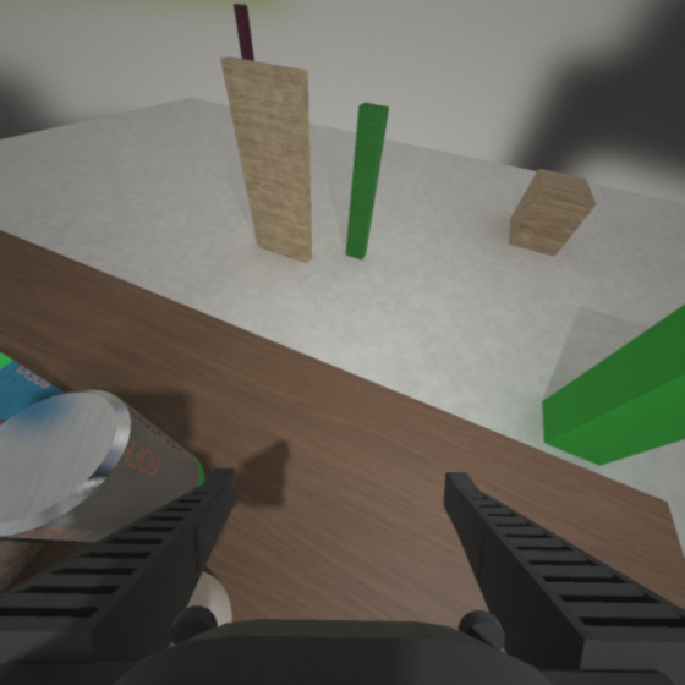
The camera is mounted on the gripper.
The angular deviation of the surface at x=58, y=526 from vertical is 0°.
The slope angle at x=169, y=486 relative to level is 90°.
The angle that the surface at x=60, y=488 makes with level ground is 0°.
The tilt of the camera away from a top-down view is 38°.
